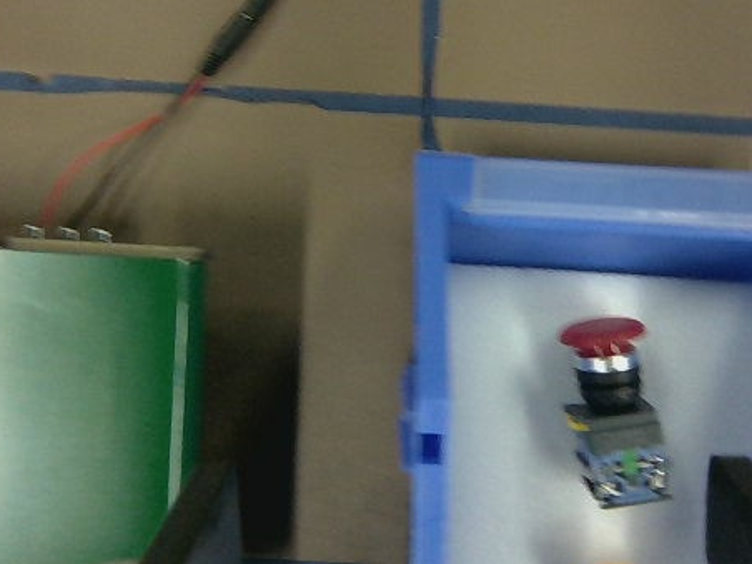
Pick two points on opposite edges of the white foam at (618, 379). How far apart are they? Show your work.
Actual span ≈ 13.6 cm
Endpoints: (618, 275), (618, 561)
Span in the image = 561 − 275 = 286 px
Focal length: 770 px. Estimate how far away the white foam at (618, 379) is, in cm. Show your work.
Depth = focal length × actual span / span in the image = 770 × 13.6 / 286 = 36.6 cm
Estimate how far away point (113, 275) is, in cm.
32.8
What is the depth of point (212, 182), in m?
0.400
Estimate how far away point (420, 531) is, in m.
0.259
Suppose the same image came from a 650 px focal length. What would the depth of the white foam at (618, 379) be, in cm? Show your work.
Depth = focal length × actual span / span in the image = 650 × 13.6 / 286 = 30.9 cm
